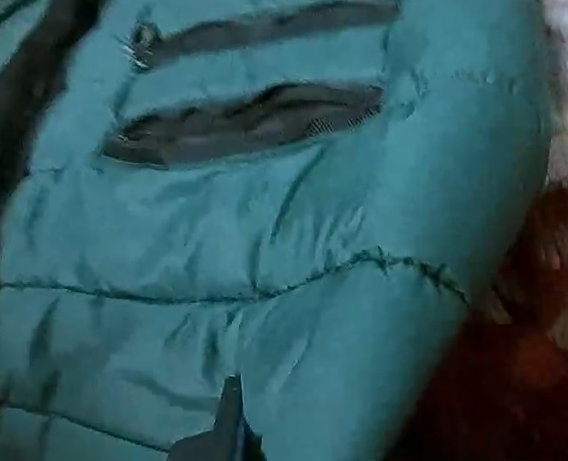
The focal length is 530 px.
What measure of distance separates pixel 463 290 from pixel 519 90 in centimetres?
5.2

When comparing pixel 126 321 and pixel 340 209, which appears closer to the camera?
pixel 340 209

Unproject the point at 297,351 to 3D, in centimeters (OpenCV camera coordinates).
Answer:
(0.3, 2.3, 9.8)

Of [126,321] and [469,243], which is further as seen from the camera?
[126,321]

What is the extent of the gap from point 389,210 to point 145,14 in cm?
17.9

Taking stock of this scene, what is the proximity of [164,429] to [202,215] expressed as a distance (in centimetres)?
6.1

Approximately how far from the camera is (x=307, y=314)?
105mm

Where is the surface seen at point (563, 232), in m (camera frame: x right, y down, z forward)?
(0.078, 0.000, 0.134)

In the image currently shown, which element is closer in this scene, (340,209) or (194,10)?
(340,209)

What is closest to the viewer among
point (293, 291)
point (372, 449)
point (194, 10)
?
point (372, 449)

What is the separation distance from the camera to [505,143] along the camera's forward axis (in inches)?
4.08

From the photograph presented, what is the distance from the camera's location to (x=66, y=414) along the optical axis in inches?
6.30

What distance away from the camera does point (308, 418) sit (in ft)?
0.276

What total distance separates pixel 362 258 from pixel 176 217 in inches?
3.04

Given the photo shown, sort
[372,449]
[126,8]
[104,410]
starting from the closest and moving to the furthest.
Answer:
[372,449] → [104,410] → [126,8]

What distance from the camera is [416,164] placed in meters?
0.102

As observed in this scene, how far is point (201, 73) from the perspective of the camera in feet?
0.605

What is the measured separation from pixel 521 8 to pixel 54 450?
0.203 meters

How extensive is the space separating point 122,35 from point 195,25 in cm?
4.5

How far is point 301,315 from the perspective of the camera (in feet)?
0.352

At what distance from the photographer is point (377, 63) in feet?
0.487

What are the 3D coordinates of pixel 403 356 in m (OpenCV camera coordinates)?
(0.020, 0.021, 0.085)

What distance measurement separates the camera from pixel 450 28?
128mm
